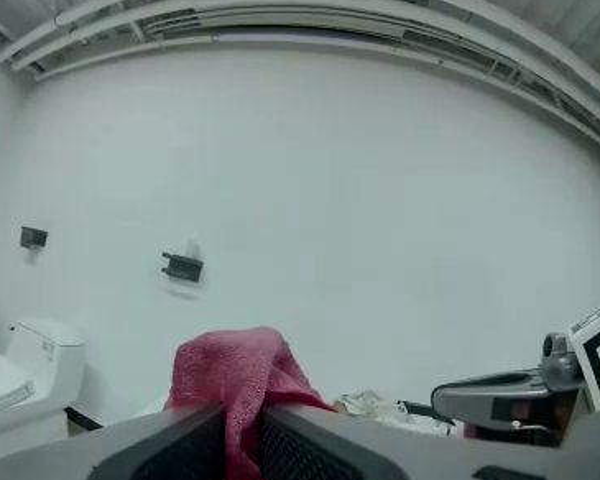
Using depth, how far is the spot at pixel <209, 234> from the cloth at <232, 362>, in cm? Format: JSON
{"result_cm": 105.6}
Checking: how far is the spot at pixel <239, 479> from my camera right now, in cm? Format: JSON
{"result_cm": 8.0}
